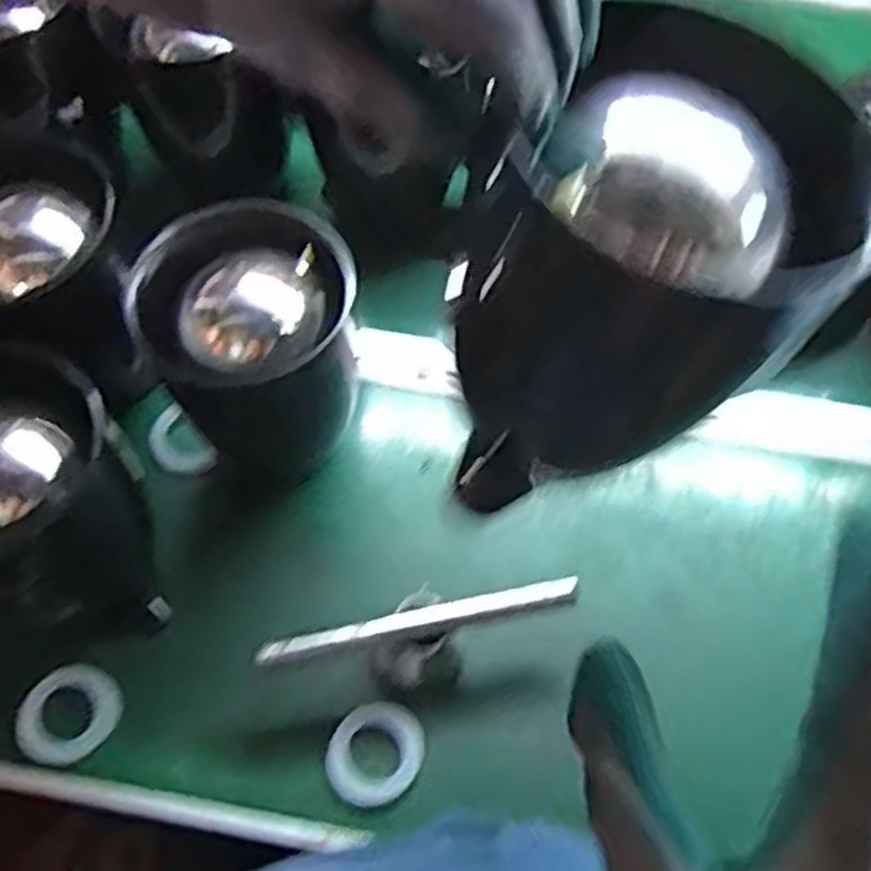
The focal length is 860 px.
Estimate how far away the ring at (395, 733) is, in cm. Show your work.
Edges: (374, 701), (374, 810)
True span ~ 7.0 cm
Span in the image = 810 - 701 = 109 px
Depth = focal length * true span / span in the image = 860 * 7.0 / 109 = 55.2 cm
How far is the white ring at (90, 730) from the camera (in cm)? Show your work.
Edges: (14, 715), (122, 715)
True span ~ 7.0 cm
Span in the image = 122 - 14 = 108 px
Depth = focal length * true span / span in the image = 860 * 7.0 / 108 = 55.7 cm
